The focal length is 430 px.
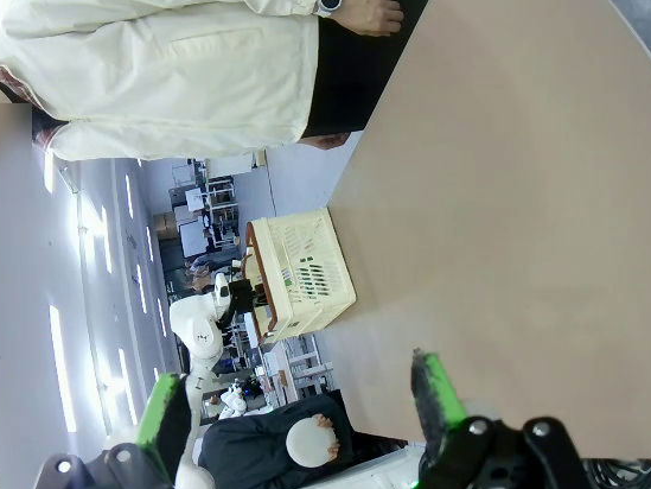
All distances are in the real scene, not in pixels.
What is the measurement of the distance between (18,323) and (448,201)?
2.99 meters

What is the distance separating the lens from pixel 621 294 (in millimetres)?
332

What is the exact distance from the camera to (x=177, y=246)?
4929 mm

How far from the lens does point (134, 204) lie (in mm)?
4822

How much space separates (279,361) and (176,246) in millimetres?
2209

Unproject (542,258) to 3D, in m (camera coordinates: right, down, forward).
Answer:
(0.241, 0.014, 0.430)

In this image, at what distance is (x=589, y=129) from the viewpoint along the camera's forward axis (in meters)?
0.34

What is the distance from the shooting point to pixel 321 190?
10.569ft

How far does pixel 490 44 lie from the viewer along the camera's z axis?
42.8 centimetres

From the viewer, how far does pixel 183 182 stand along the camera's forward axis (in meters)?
5.06

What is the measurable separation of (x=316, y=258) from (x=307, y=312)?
13.4 centimetres

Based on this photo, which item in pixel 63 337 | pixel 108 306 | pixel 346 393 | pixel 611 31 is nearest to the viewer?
pixel 611 31

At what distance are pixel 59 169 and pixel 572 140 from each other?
16.063 feet

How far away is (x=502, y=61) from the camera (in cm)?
41.9

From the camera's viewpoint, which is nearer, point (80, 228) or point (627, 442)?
point (627, 442)

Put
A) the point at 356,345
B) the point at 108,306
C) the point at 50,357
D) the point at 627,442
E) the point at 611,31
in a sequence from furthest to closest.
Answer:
the point at 108,306
the point at 50,357
the point at 356,345
the point at 627,442
the point at 611,31

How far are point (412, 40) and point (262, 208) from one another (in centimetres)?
438.3

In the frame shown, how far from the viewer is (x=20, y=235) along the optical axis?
9.038 feet

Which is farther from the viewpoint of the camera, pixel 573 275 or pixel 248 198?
pixel 248 198

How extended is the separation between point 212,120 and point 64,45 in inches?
11.80

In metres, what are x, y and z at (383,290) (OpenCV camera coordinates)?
(0.118, 0.092, 0.849)

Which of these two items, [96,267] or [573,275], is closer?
[573,275]

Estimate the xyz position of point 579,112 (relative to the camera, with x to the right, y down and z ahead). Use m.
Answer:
(0.242, -0.126, 0.341)
